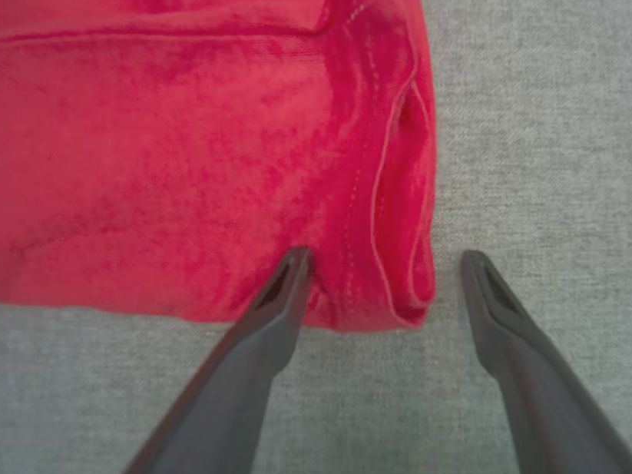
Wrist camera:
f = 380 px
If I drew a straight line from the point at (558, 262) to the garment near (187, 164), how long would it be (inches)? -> 4.0 in
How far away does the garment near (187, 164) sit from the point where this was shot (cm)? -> 10.3 cm
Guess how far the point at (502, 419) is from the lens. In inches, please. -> 3.7 in
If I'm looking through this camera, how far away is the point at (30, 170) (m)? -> 0.105 m
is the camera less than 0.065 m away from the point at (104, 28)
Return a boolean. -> false
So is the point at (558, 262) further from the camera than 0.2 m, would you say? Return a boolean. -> false
